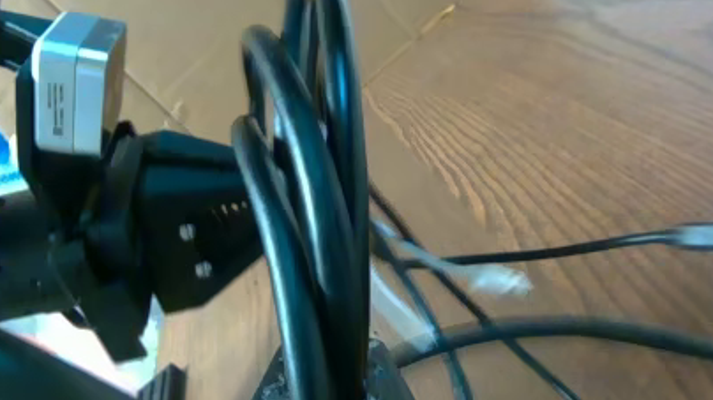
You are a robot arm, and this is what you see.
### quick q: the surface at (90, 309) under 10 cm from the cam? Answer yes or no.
no

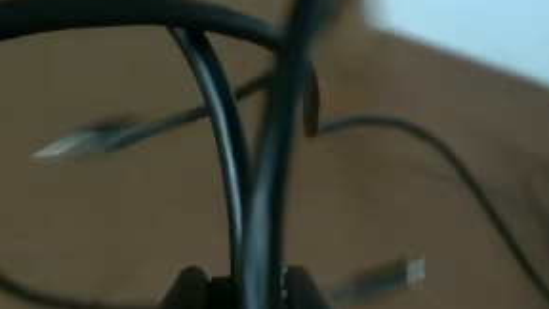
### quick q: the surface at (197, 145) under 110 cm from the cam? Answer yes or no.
yes

